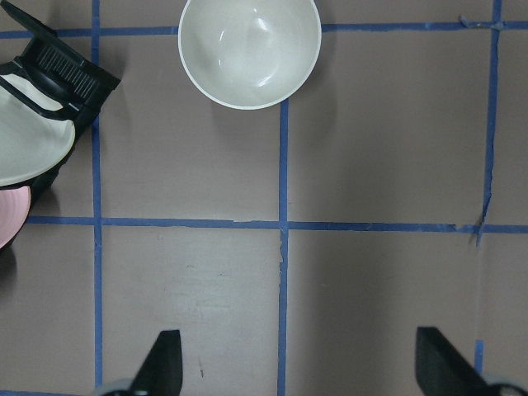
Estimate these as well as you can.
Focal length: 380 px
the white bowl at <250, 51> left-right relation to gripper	left
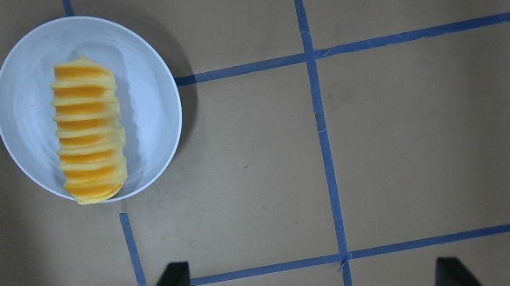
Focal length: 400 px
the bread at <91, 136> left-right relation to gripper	left
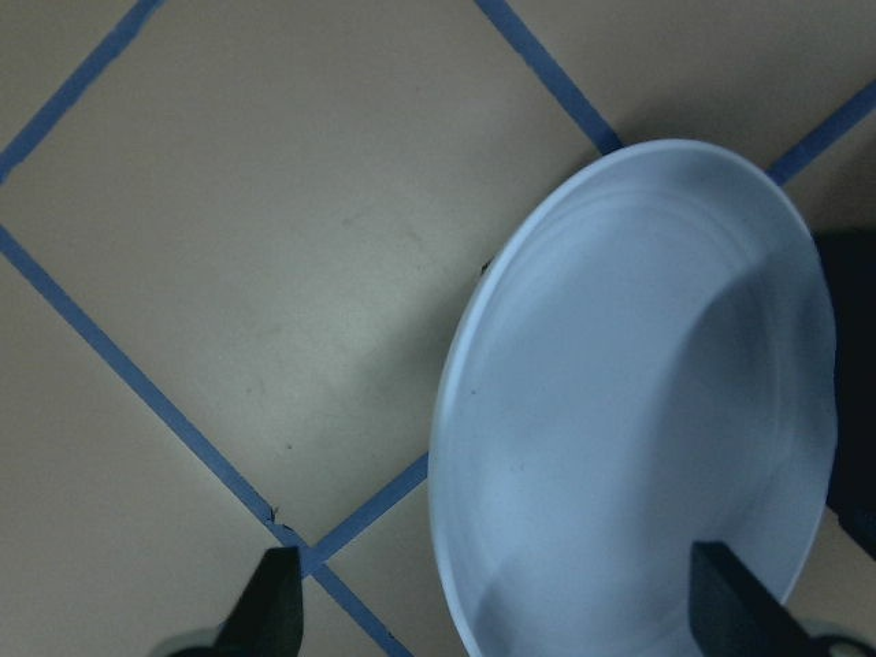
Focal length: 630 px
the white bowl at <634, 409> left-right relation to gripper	right
